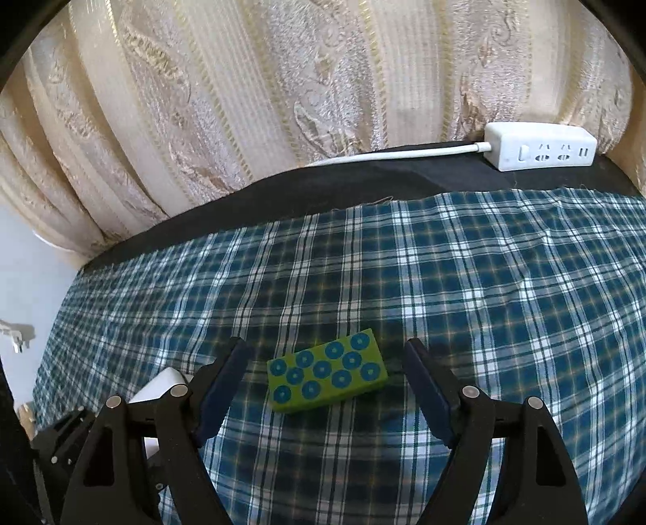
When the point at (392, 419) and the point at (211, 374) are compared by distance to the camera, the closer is the point at (211, 374).
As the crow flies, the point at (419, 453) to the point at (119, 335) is 304mm.
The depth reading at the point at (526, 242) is 133mm.
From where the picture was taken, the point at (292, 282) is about 177mm away.
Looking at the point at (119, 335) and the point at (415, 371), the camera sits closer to the point at (415, 371).
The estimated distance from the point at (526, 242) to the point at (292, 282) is 175mm.
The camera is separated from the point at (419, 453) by 88mm.
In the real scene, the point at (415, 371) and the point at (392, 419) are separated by 34mm, point to point.
